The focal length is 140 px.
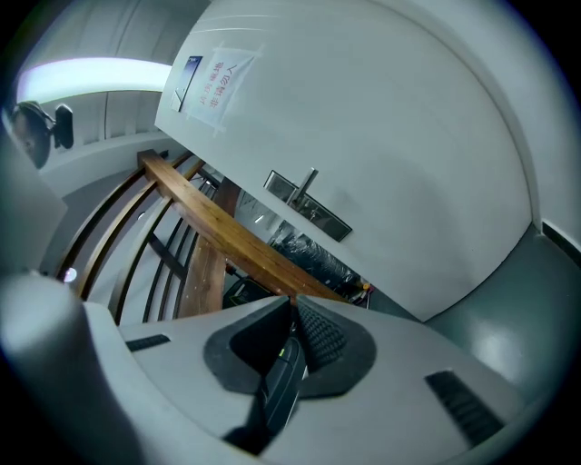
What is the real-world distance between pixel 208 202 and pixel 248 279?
0.760 metres

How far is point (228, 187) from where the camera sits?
1255mm

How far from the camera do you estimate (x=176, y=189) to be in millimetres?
710

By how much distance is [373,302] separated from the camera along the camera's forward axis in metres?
1.059

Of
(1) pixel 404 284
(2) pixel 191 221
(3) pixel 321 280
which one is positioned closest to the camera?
(1) pixel 404 284

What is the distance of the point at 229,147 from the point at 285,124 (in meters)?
0.240

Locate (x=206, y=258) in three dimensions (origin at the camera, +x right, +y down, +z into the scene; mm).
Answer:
(-496, 162, 716)

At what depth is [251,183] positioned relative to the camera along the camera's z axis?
49.9 cm

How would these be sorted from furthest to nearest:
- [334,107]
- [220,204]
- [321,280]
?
1. [321,280]
2. [220,204]
3. [334,107]

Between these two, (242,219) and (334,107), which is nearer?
(334,107)

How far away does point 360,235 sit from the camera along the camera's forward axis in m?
0.459

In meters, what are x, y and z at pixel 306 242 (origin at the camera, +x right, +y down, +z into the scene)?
(0.135, 0.108, 1.275)

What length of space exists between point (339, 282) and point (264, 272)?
883 millimetres

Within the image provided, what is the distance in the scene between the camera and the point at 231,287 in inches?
46.17

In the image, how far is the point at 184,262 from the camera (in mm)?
1734

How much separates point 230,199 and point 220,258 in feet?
2.006

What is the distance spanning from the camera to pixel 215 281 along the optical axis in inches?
26.05

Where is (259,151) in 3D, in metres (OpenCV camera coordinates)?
(-0.114, -0.276, 0.433)

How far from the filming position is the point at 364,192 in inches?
15.42

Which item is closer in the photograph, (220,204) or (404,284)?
(404,284)

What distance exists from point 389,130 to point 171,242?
106.05 inches

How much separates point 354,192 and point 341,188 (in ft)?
0.137

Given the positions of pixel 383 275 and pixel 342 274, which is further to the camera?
pixel 342 274
